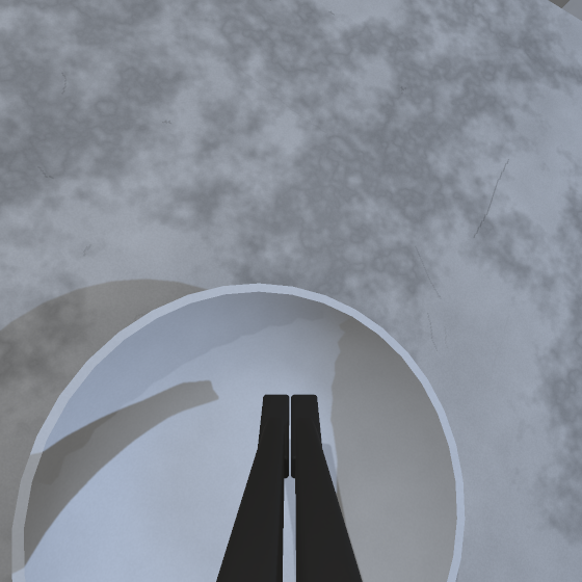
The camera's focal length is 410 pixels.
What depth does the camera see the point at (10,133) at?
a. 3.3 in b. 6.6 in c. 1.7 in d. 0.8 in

b

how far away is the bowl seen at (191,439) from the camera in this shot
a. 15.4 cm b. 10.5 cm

a

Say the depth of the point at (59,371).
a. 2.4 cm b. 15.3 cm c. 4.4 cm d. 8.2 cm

b

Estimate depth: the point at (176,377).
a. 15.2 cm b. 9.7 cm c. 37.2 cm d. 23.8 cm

a

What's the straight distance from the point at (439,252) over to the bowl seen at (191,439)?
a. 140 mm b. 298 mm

a

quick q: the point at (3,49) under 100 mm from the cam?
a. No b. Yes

a

